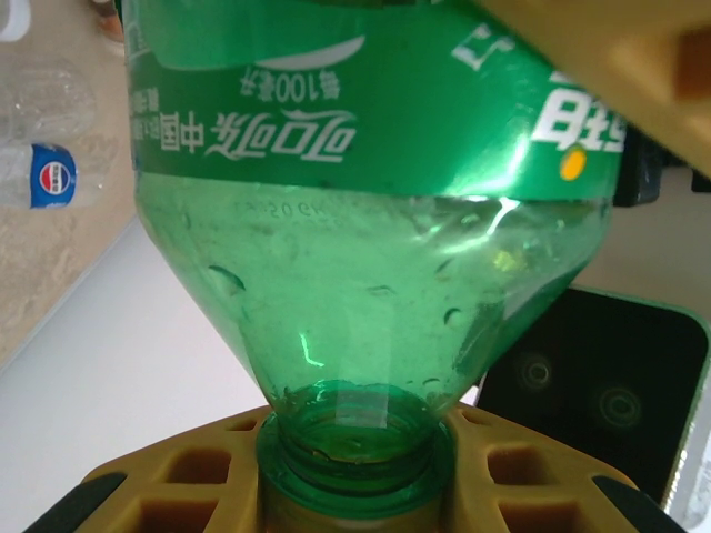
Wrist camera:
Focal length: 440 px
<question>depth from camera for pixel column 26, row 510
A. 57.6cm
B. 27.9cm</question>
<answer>A</answer>
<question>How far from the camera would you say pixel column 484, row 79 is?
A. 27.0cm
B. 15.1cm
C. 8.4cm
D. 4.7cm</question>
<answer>D</answer>
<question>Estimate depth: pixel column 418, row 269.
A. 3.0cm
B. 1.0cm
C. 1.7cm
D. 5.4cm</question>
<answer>D</answer>
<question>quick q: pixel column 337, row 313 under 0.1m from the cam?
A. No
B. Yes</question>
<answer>B</answer>
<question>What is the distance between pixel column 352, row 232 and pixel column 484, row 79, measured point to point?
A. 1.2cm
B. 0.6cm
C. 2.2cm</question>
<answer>C</answer>
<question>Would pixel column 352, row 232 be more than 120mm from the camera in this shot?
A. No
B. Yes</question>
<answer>A</answer>
